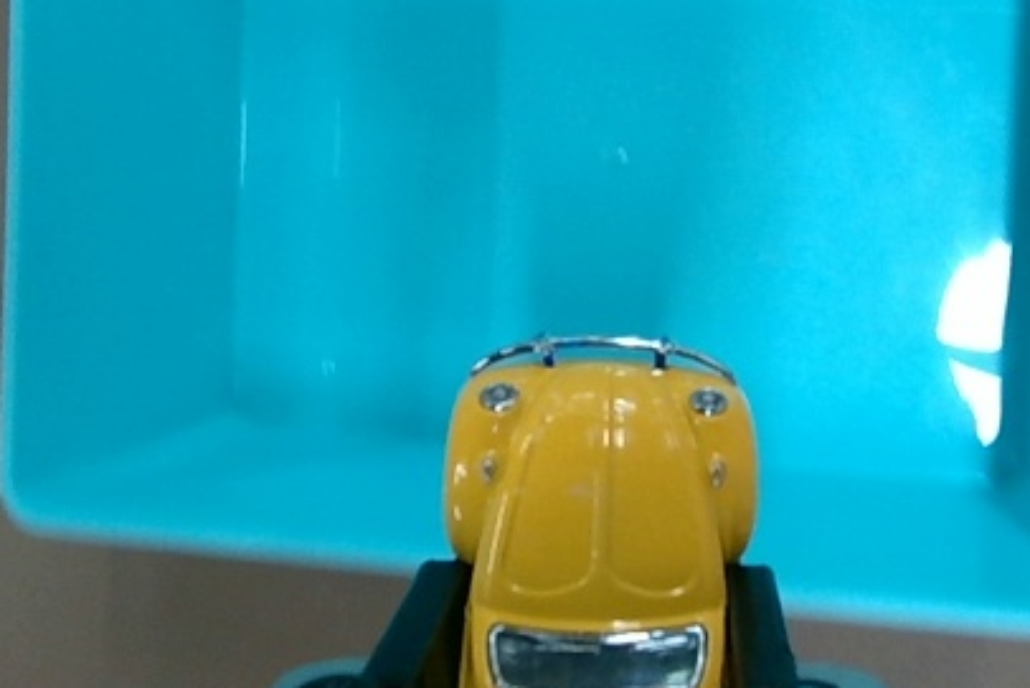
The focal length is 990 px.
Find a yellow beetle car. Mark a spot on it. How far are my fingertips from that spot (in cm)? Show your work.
Where the fingertips would meet: pixel (595, 619), depth: about 16.4 cm
Yellow beetle car: pixel (602, 453), depth: about 14.0 cm
Forward = object depth - fingertip depth = 14.0 - 16.4 = -2.4 cm
Right of the fingertips: about 0.3 cm
Down from the fingertips: about -3.3 cm
Distance = sqrt(forward^2 + right^2 + down^2) = sqrt((-2.4)^2 + 0.3^2 + (-3.3)^2) = 4.1 cm
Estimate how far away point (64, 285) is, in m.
0.30
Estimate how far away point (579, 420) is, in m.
0.14
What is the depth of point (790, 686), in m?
0.12
